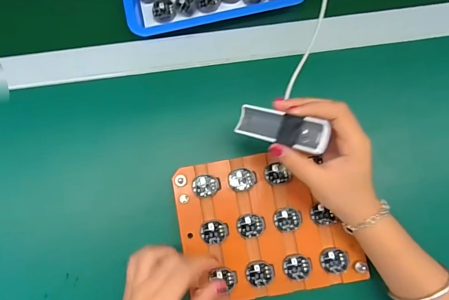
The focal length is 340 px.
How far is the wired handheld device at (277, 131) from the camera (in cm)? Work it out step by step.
Endpoints: (240, 113), (330, 140)
True span ≈ 8.3 cm
Span in the image = √((330 − 240)² + (140 − 113)²) = 94 px
Depth = focal length × true span ÷ span in the image = 340 × 8.3 ÷ 94 = 30.0 cm
